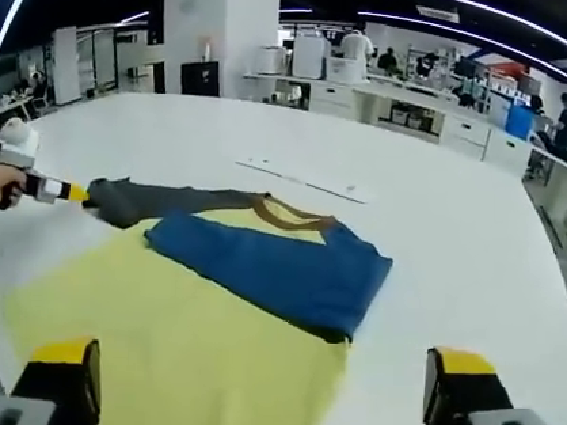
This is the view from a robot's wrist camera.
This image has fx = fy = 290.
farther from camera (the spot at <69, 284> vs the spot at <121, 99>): the spot at <121, 99>
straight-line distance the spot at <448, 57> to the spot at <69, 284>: 651 cm
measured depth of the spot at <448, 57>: 454 cm
